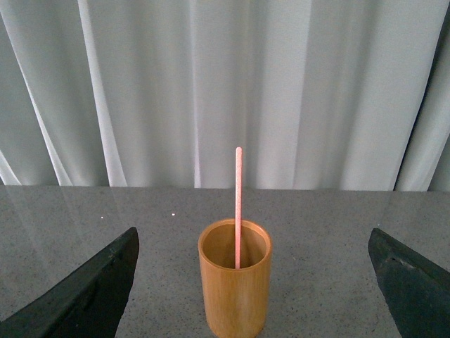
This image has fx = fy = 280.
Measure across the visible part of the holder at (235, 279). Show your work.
Physical size ≈ 7.5 cm
Edge pixels: (202, 278), (268, 278)
Size in pixels = 268 − 202 = 66 px
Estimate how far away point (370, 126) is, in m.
0.567
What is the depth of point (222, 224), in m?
0.343
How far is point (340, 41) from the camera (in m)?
0.492
